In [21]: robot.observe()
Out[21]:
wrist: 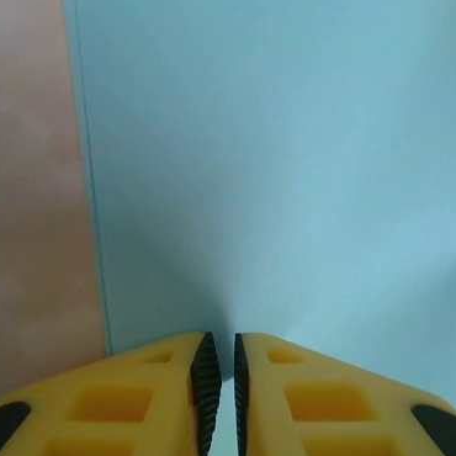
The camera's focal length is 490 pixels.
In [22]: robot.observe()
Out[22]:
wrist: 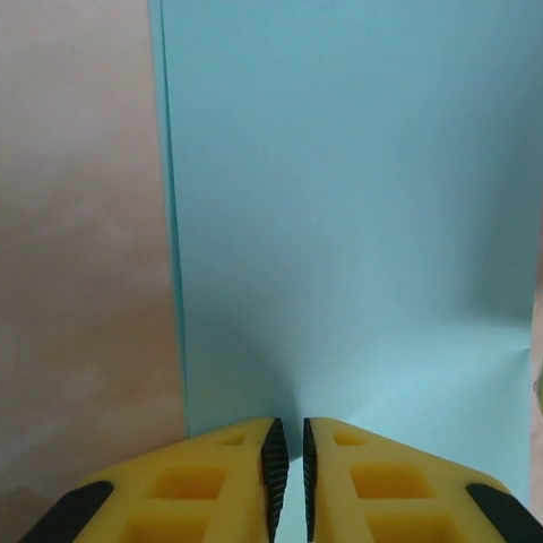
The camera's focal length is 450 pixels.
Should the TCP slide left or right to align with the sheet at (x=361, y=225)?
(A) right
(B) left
A
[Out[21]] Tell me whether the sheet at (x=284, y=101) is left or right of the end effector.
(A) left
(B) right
B
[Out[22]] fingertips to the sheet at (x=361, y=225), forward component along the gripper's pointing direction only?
2 centimetres
